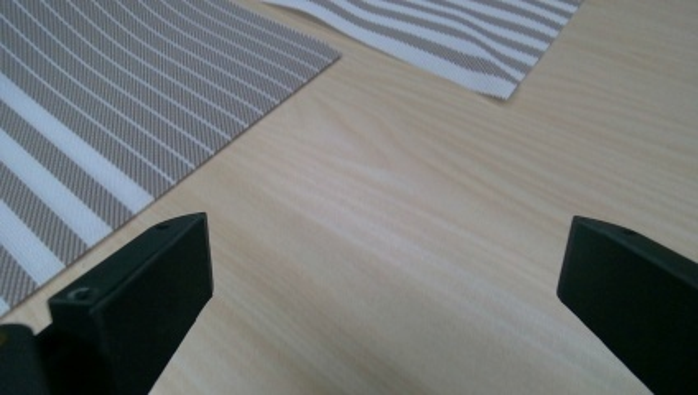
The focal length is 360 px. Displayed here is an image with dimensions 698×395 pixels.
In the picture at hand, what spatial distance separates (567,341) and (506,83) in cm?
15.8

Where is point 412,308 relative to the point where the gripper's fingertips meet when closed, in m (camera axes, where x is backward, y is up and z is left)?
(-0.035, -0.037, -0.018)

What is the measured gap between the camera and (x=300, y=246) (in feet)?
0.54

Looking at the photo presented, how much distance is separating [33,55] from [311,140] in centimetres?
19.7

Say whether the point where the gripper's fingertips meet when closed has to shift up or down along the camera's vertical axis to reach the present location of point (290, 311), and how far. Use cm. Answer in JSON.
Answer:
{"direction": "down", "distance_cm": 3.8}

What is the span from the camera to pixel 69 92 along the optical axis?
0.711 ft

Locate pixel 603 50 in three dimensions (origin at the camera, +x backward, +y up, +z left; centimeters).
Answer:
(-25.2, 10.5, -18.2)

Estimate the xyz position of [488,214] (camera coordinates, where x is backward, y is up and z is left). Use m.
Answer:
(-0.173, -0.008, -0.068)

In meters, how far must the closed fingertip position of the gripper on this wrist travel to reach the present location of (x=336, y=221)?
0.06

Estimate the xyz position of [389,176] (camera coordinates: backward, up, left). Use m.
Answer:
(-0.186, 0.011, -0.022)

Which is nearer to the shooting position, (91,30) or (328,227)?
(328,227)

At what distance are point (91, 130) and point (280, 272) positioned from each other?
0.465 feet

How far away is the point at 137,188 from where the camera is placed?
7.03 inches

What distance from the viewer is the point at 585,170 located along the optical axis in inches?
7.46

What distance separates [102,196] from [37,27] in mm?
167

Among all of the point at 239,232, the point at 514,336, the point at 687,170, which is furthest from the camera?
the point at 687,170

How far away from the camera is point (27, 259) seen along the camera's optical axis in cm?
15.7

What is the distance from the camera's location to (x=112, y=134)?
19.8cm

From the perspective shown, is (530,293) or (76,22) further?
(76,22)

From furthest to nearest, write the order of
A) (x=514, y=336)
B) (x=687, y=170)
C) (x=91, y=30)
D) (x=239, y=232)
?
(x=91, y=30) → (x=687, y=170) → (x=239, y=232) → (x=514, y=336)

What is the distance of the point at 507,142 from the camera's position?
0.20 meters

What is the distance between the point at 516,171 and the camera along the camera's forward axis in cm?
18.8

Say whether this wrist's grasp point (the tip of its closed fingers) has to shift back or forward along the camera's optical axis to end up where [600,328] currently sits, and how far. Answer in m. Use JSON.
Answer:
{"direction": "back", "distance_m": 0.034}

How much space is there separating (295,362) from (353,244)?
5.5cm

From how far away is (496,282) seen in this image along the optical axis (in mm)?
154

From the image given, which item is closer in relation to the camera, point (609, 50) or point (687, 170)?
point (687, 170)

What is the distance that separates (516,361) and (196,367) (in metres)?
0.12
